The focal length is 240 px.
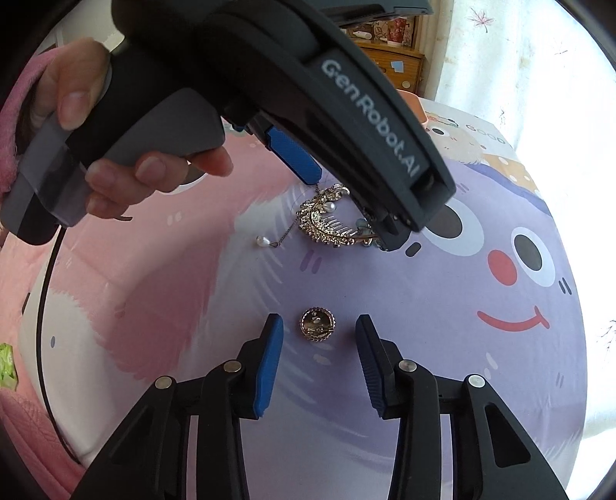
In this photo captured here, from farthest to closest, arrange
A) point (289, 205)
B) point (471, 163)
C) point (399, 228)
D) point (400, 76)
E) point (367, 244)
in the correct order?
point (400, 76) → point (471, 163) → point (289, 205) → point (367, 244) → point (399, 228)

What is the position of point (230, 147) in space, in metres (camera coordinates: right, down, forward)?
(-0.102, -0.137, 0.237)

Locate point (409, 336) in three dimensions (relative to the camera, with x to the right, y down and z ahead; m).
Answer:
(0.054, 0.042, 0.127)

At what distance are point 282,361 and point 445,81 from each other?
66.9 centimetres

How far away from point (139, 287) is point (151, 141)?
130 mm

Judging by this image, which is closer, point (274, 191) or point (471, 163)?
point (274, 191)

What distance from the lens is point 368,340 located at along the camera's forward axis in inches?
3.78

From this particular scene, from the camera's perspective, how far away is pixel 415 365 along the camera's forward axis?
74 millimetres

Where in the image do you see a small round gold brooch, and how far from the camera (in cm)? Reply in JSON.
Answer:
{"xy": [318, 325], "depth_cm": 12.9}

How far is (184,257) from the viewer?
0.518 ft

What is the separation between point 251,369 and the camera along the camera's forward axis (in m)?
0.073

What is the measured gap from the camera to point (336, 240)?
158mm

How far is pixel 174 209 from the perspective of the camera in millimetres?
186

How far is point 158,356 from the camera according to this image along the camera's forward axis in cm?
11.9

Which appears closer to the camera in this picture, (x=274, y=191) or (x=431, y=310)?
(x=431, y=310)

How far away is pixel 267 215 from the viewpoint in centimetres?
17.6

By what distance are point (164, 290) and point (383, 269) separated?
0.507 feet

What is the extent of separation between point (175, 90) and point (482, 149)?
36.7 cm
